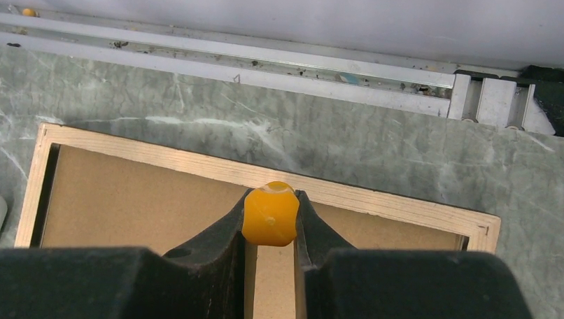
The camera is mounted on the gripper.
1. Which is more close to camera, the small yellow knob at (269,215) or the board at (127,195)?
small yellow knob
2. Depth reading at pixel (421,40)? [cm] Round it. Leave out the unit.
21
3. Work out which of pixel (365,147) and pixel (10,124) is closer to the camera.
pixel (365,147)
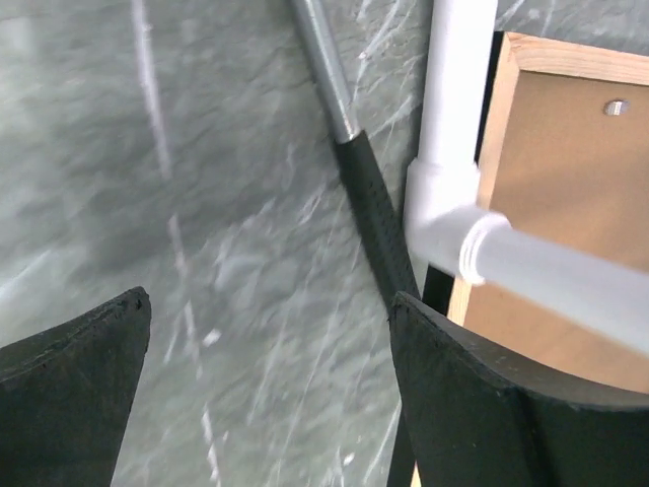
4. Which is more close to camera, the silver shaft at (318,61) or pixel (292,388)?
silver shaft at (318,61)
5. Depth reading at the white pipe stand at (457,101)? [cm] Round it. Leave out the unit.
20
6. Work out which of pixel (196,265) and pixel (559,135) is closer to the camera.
pixel (196,265)
